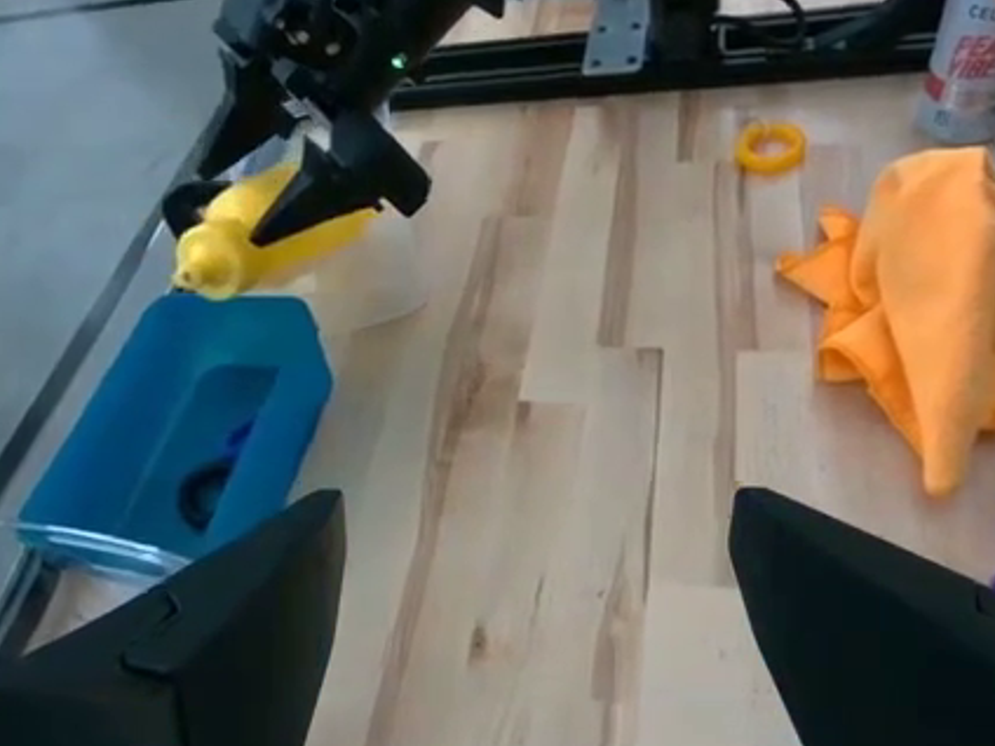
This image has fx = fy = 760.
- Suppose a fan blew on the cloth near (949, 280) from the side that faces the centre of the picture. Which way would it get pushed, right or left?
- right
- Should a planner that only sees the left half of the picture be able to grasp the cloth near (949, 280)?
- no
